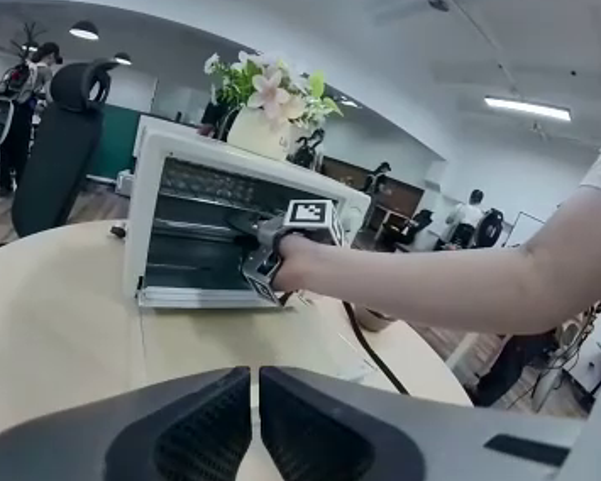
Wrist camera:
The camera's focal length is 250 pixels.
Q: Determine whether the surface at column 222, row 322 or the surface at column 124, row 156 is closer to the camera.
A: The surface at column 222, row 322.
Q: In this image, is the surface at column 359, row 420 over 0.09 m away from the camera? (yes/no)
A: No.
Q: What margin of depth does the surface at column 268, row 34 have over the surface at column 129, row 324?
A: 2.410 m.
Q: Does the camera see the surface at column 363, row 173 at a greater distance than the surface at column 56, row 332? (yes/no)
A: Yes.
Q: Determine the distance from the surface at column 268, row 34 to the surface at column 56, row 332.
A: 3.693 m.
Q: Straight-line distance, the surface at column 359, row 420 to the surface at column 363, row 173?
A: 5.300 m.
